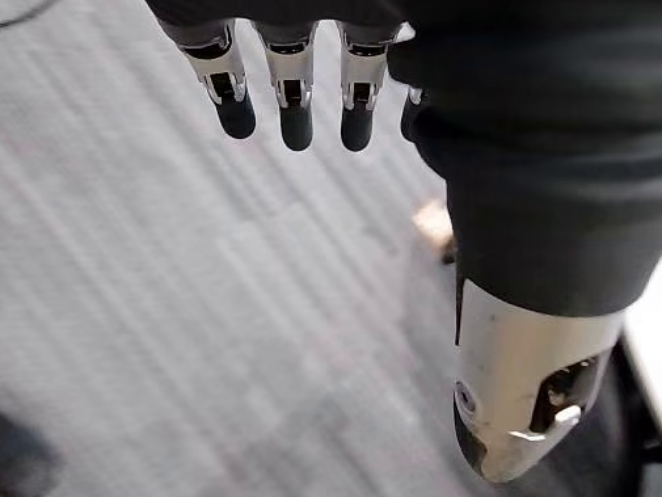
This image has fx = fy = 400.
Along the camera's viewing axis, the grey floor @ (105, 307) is 60cm out.
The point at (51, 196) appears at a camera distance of 62cm.
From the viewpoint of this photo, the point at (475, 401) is 11cm away.
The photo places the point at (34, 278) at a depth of 58cm.
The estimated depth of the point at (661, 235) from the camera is 7cm.
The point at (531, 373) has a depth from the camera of 9cm.
